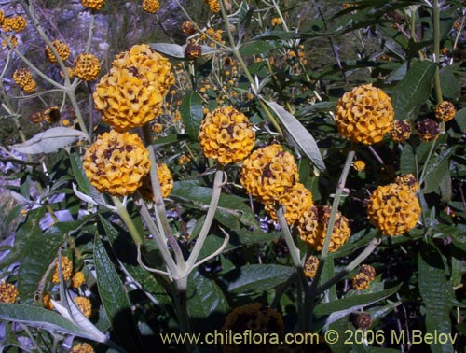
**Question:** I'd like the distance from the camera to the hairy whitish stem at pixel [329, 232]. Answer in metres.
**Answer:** 0.241 m.

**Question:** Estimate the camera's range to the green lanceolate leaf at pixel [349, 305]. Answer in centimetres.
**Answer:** 22.7 cm.

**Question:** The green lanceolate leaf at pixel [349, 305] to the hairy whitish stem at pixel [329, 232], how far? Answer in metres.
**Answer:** 0.028 m.

